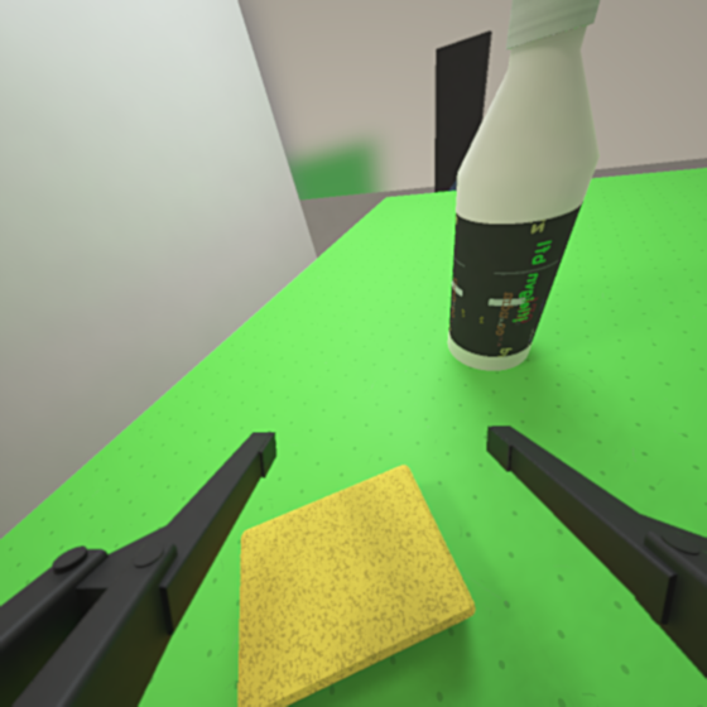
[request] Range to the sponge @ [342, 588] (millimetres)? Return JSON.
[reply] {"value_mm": 104}
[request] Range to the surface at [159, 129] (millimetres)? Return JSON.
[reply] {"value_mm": 432}
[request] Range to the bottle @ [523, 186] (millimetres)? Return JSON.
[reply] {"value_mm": 119}
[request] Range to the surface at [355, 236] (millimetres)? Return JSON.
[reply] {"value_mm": 469}
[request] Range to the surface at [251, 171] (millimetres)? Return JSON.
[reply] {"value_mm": 590}
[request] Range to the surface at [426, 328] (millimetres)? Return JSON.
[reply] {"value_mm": 253}
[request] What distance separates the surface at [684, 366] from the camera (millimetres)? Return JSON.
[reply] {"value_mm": 174}
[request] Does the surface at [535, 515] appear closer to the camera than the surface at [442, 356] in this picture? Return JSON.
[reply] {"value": true}
